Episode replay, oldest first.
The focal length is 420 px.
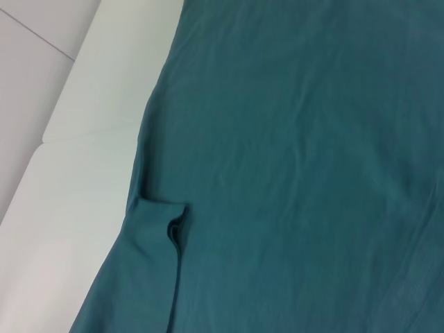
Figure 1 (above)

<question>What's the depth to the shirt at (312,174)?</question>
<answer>0.378 metres</answer>
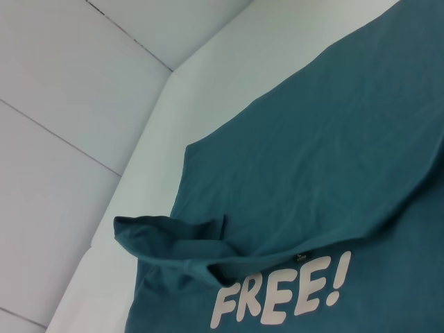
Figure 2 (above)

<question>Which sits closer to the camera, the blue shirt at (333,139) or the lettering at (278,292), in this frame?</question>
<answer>The lettering</answer>
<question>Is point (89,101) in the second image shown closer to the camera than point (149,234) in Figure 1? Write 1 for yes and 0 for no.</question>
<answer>0</answer>
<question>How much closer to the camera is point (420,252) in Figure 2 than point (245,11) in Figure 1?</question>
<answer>0.261 metres</answer>
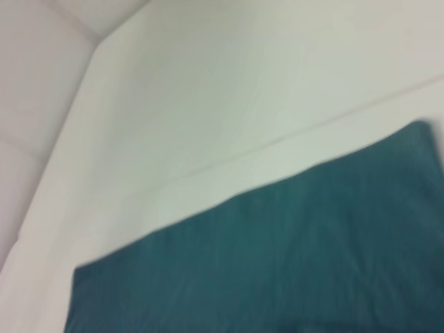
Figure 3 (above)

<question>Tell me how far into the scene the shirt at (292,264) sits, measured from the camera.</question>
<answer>0.388 metres</answer>
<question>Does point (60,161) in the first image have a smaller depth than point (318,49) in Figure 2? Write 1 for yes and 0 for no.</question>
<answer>0</answer>
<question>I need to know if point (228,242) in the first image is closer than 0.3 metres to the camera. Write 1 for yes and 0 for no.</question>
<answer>0</answer>
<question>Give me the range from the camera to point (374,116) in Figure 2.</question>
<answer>0.439 metres</answer>
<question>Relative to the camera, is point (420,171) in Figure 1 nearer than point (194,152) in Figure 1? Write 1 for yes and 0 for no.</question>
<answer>1</answer>
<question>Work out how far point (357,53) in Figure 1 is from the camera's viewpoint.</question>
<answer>0.408 metres</answer>
